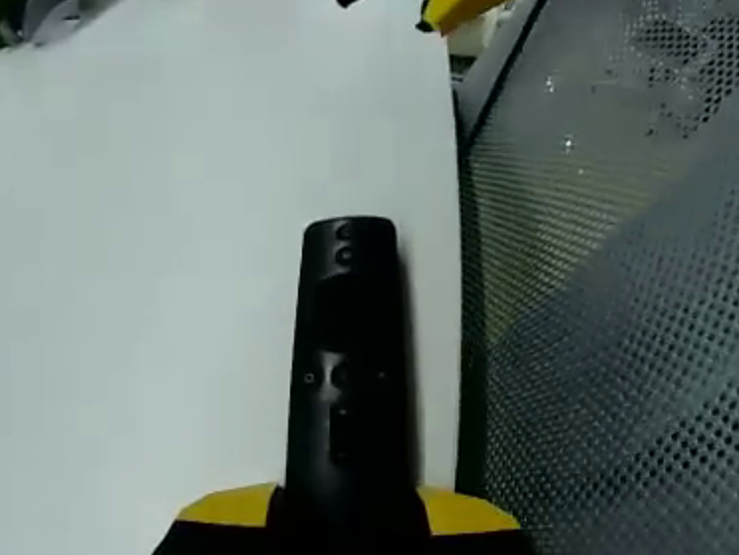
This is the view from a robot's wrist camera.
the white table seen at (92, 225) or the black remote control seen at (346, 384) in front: the black remote control
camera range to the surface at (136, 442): 0.129 m
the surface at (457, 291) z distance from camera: 0.167 m
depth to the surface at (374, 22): 0.310 m
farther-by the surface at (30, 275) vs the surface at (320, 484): 0.058 m
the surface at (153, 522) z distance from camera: 0.113 m
